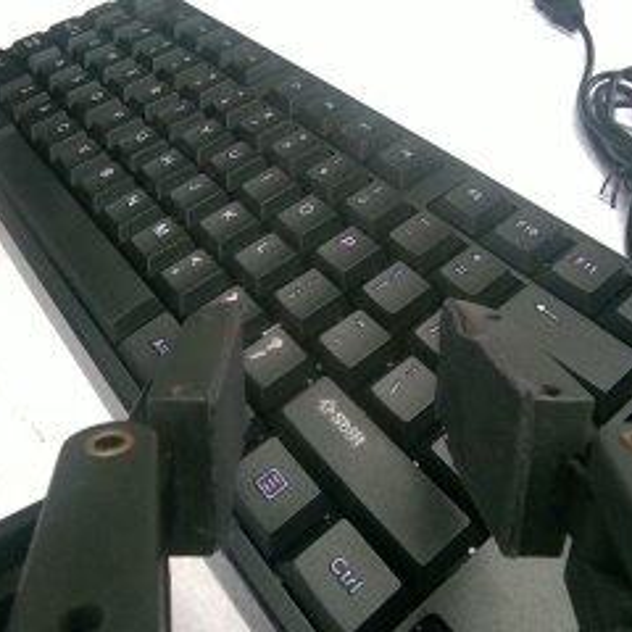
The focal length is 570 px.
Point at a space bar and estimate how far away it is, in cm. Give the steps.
Location: (119, 301)
Endpoints: (46, 249), (88, 217)
Size in pixels = √((88 - 46)² + (249 - 217)²) = 53 px
True size ≈ 1.6 cm
Depth = focal length · true size / size in pixels = 570 · 1.6 / 53 = 17.2 cm
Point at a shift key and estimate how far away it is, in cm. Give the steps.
Location: (406, 517)
Endpoints: (289, 402), (449, 563)
Size in pixels = √((449 - 289)² + (563 - 402)²) = 227 px
True size ≈ 4.7 cm
Depth = focal length · true size / size in pixels = 570 · 4.7 / 227 = 11.8 cm
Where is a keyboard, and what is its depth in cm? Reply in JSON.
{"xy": [193, 177], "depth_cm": 19.1}
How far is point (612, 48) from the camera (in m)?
0.255
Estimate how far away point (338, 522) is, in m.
0.117
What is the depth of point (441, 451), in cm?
12.3
